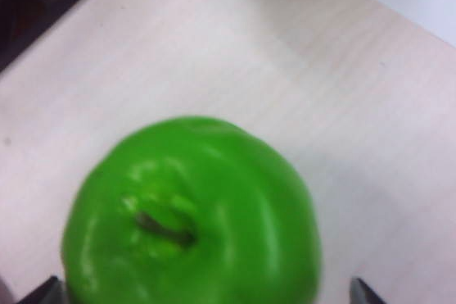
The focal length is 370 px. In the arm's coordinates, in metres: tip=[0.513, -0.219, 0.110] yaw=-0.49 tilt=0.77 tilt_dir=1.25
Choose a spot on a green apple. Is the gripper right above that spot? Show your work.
Green apple: at (191, 224)
Where the gripper would land: (204, 283)
Gap right in the image ≈ -0.003 m
Gap up in the image ≈ 0.014 m
Image right, in the arm's axes = (cos(yaw), sin(yaw)) = (cos(-0.49), sin(-0.49)) = (0.882, -0.471)
Image up, in the arm's axes = (-sin(yaw), cos(yaw)) = (0.471, 0.882)
Move = gap right × image right + gap up × image up = -0.003 × (0.882, -0.471) + 0.014 × (0.471, 0.882) = (0.004, 0.014) m
New position = tip + move = (0.513, -0.219) + (0.004, 0.014) = (0.517, -0.205) m
Length of the move = √(0.004² + 0.014²) = 0.015 m
Lined up (within 0.02 m)? 0.015 < 0.02, so yes
